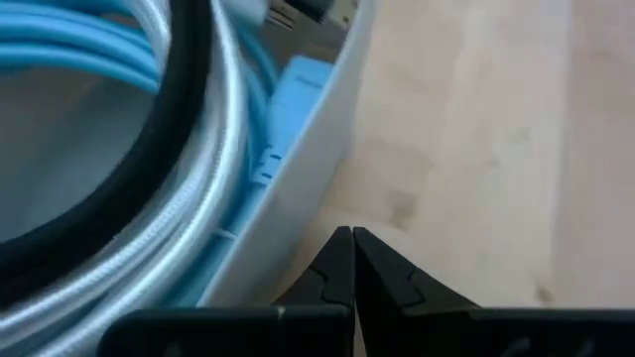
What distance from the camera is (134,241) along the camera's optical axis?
7.5cm

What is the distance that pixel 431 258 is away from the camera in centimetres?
10.6

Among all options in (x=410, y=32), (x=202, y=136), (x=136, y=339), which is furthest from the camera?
(x=410, y=32)

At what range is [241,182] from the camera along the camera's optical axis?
8.6 cm

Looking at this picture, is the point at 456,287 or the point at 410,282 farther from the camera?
the point at 456,287

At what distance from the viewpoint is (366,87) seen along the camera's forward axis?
14.0 cm

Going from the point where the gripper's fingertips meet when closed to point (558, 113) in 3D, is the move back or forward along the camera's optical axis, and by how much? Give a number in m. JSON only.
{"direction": "forward", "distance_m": 0.019}

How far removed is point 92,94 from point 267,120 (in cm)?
10.3

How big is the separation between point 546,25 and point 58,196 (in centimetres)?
22.7

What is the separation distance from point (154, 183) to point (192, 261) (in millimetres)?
21

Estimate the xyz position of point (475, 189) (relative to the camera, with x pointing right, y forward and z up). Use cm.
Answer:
(5.7, 11.6, -0.3)

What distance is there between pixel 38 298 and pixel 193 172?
0.142 ft

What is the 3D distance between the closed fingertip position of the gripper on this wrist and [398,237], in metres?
0.017

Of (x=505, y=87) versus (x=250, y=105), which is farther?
(x=505, y=87)

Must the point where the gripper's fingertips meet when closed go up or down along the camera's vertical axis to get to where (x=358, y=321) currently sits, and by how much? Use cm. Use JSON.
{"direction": "down", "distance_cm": 2.4}

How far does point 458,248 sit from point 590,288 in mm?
41

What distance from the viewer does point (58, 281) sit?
0.240 feet

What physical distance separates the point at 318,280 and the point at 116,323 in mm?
40

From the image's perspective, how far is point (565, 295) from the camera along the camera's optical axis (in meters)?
0.099

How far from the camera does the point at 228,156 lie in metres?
0.082

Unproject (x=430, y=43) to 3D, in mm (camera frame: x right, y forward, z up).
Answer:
(52, 151, 65)

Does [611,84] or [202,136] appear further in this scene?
[611,84]

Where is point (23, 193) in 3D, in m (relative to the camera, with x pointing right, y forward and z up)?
(-0.118, 0.126, -0.005)

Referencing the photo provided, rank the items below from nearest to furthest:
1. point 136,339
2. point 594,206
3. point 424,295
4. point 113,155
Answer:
point 136,339, point 424,295, point 594,206, point 113,155

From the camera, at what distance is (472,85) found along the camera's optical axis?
0.138 metres

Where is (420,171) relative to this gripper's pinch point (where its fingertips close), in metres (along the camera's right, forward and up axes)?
(0.028, 0.011, 0.023)

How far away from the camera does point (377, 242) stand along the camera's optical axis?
0.092m
